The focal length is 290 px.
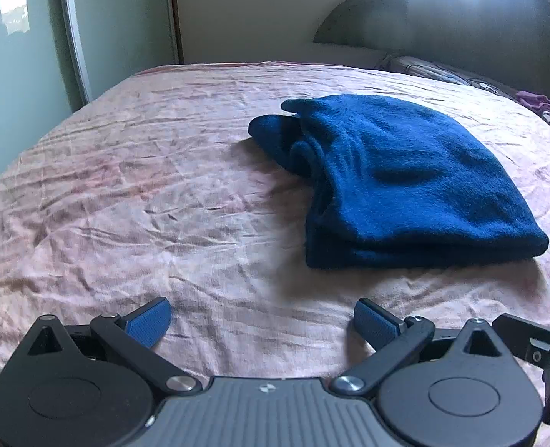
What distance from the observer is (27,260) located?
0.536 feet

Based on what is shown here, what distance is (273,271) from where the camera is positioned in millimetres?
165

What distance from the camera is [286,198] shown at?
0.216m

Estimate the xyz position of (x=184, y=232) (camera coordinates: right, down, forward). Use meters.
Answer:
(-0.061, 0.006, 0.189)

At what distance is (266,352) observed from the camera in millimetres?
129

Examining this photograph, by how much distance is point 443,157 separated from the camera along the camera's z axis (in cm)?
21.2

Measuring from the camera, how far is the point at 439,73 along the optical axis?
809 mm

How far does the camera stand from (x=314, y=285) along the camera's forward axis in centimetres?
15.8

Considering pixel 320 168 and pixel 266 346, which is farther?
pixel 320 168

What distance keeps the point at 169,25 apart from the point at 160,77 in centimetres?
96.4

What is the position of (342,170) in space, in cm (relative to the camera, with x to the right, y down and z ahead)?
(4.1, -3.2, 17.1)

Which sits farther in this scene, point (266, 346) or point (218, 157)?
point (218, 157)

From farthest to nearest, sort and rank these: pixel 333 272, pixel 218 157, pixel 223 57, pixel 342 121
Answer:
pixel 223 57, pixel 218 157, pixel 342 121, pixel 333 272

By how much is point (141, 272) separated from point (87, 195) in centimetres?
12.1

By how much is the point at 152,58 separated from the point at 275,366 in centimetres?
141.5

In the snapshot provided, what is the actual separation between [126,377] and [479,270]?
0.685ft

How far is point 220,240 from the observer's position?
0.600ft
